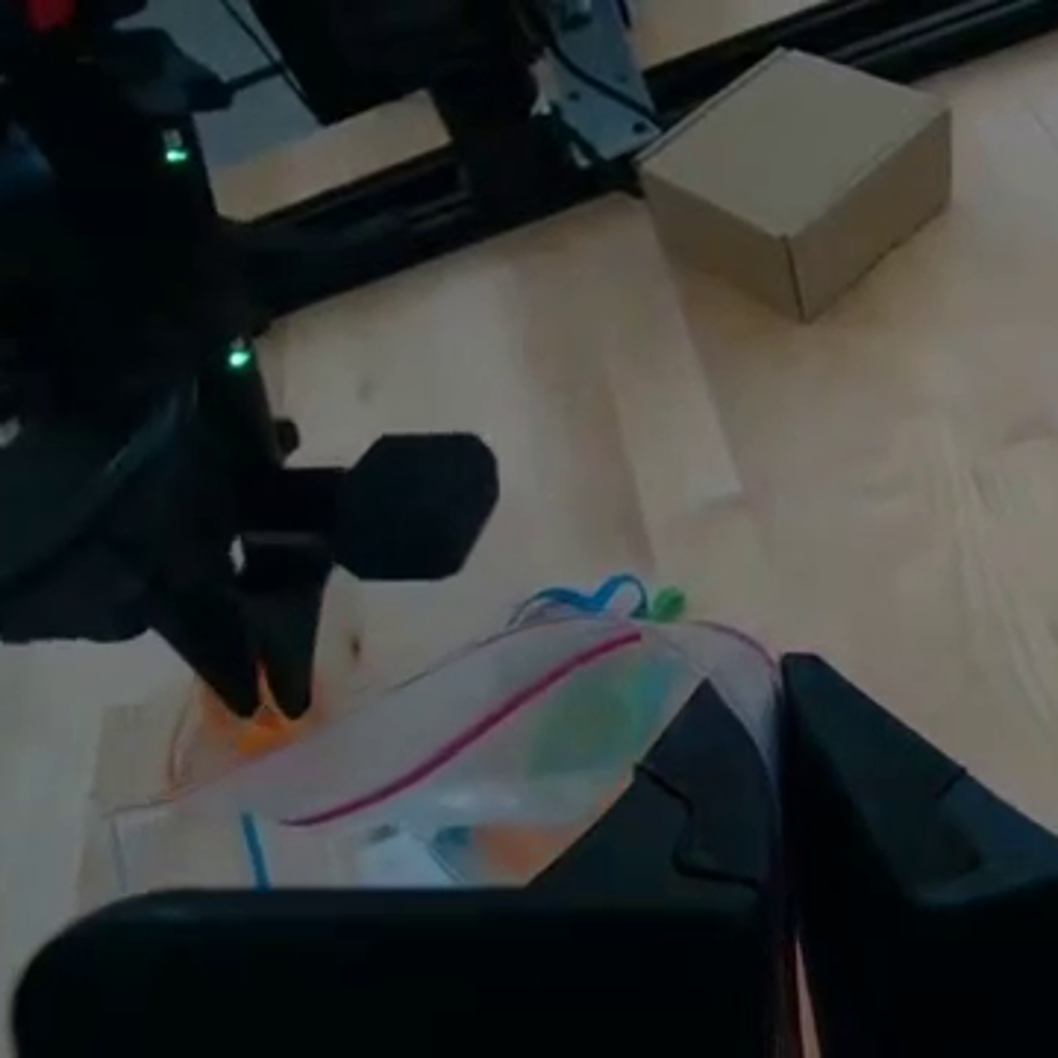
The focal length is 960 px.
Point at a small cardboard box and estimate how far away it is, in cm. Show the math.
Location: (797, 174)
Edges: (693, 267), (900, 88)
Span in the image = sqrt((900 - 693)**2 + (267 - 88)**2) = 274 px
Real span ~ 12.4 cm
Distance from the camera = focal length * real span / span in the image = 960 * 12.4 / 274 = 43.4 cm
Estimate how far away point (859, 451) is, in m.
0.40
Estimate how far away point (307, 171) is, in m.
0.62
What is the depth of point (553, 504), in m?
0.42
